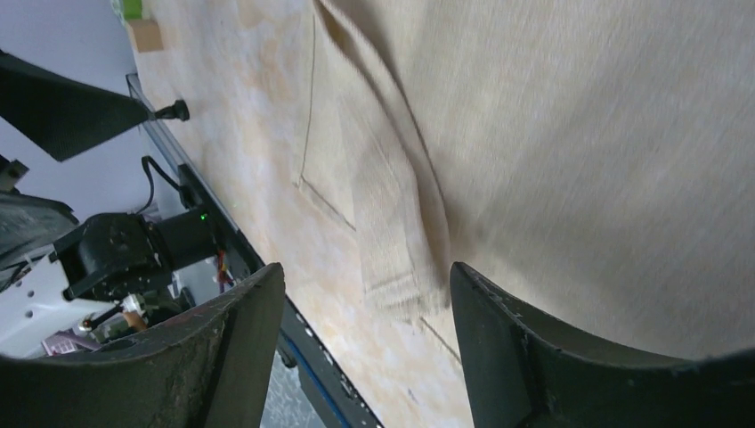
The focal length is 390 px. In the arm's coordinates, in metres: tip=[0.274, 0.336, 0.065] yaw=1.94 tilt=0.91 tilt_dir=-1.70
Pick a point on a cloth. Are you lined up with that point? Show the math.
Cloth: at (528, 147)
Spot straight below the gripper: (421, 242)
Gap right in the image ~ 0.032 m
Gap up in the image ~ 0.047 m
Image right, in the arm's axes = (cos(yaw), sin(yaw)) = (cos(1.94), sin(1.94)) = (-0.361, 0.933)
Image up, in the arm's axes = (-sin(yaw), cos(yaw)) = (-0.933, -0.361)
Move = gap right * image right + gap up * image up = 0.032 * (-0.361, 0.933) + 0.047 * (-0.933, -0.361) = (-0.055, 0.013) m
New position = tip + move = (0.274, 0.336) + (-0.055, 0.013) = (0.219, 0.349) m
Length of the move = sqrt((-0.055)**2 + 0.013**2) = 0.057 m
Lined up (within 0.02 m)? 0.057 >= 0.02, so no
